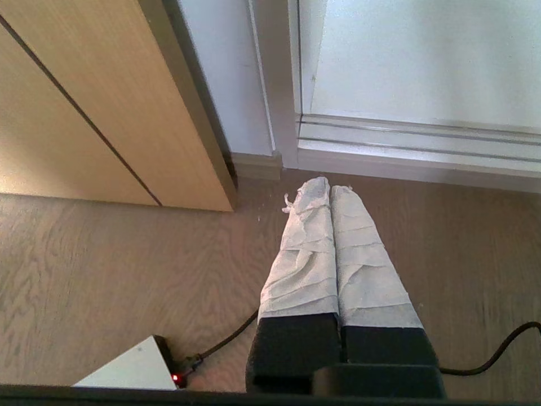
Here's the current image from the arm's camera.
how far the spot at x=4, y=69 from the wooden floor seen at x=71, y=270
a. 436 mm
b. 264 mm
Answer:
a. 436 mm
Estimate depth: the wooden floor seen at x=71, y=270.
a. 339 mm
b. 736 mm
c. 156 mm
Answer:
b. 736 mm
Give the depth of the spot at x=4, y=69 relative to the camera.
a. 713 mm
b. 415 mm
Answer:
b. 415 mm
